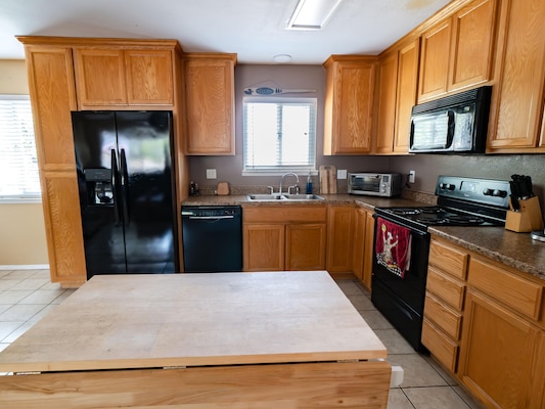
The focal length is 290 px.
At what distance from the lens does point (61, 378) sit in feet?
2.58

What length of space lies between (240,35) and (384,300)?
8.88 ft

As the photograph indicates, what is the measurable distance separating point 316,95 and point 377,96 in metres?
0.73

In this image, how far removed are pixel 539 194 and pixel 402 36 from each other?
179cm

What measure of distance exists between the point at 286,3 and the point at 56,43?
7.22 feet

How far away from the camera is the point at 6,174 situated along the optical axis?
11.1 feet

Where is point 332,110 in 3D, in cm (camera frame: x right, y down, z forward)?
(68, -106, 339)

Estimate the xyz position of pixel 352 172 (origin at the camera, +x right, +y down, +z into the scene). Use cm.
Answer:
(102, -41, 384)

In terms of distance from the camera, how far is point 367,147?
3.47 meters

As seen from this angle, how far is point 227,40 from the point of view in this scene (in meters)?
2.81

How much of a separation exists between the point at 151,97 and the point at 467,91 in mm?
2647

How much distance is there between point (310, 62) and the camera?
3.55 metres

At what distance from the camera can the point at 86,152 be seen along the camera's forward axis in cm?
270

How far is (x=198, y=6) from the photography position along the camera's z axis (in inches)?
86.2

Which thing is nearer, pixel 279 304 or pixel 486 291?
pixel 279 304

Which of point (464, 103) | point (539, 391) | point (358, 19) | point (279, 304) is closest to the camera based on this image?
point (279, 304)

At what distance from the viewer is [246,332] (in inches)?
36.4

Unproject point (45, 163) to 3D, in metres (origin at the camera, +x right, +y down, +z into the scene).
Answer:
(-2.28, -0.41, 2.83)

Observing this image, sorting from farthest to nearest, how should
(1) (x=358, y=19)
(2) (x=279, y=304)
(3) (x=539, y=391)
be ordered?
(1) (x=358, y=19) → (3) (x=539, y=391) → (2) (x=279, y=304)

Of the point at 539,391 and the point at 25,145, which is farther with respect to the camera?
the point at 25,145

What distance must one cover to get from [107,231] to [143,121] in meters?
1.14

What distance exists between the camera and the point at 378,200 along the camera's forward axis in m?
3.15

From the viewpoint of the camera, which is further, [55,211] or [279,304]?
[55,211]
